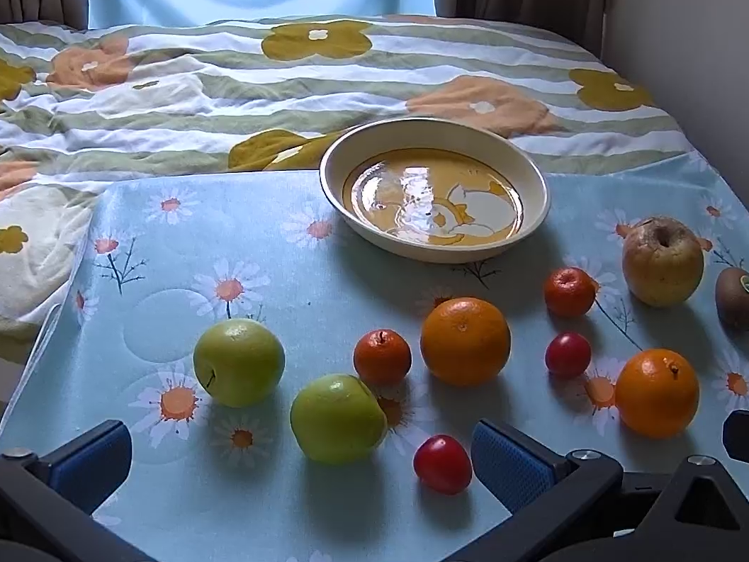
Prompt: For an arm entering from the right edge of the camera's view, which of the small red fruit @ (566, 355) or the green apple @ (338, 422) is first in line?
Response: the small red fruit

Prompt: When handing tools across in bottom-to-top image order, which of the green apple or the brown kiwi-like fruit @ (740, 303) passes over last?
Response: the brown kiwi-like fruit

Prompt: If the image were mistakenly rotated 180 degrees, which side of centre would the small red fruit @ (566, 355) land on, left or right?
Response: left

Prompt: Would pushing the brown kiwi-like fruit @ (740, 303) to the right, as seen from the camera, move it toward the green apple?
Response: no

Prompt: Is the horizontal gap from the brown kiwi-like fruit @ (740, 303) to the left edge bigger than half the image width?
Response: yes

